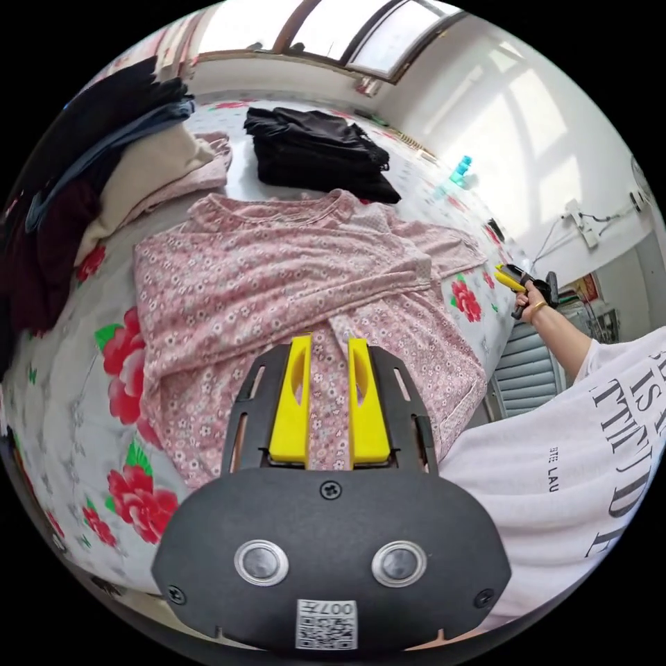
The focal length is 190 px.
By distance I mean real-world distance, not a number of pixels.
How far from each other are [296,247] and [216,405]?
28.5 cm

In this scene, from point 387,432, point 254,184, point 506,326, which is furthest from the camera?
point 506,326

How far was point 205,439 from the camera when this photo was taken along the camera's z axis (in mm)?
196

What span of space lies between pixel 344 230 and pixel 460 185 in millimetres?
1733

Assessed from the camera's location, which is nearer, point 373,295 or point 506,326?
point 373,295

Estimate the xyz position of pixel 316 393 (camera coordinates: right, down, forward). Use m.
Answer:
(-0.029, 0.078, 0.273)

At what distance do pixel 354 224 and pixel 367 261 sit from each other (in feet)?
0.378

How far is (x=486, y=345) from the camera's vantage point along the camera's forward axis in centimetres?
49.9

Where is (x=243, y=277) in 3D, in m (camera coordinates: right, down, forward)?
(-0.139, -0.091, 0.263)

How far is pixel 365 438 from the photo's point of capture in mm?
68

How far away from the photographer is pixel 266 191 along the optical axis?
14.25 inches

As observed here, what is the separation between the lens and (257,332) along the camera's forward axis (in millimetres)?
248

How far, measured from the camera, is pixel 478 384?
1.358 feet

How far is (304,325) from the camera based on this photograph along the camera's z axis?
0.283 m

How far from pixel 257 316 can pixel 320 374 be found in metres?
0.123

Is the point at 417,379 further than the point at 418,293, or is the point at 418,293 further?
the point at 418,293

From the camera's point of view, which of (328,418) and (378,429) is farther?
(328,418)

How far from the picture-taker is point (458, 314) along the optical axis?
1.585ft

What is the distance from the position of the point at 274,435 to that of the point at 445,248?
29.52 inches

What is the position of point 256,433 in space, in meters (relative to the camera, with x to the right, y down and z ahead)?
(-0.031, 0.036, 0.066)

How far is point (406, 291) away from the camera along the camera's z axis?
1.308 feet

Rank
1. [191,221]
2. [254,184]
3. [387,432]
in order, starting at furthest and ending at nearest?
[254,184] → [191,221] → [387,432]

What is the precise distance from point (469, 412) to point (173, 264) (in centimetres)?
67.0
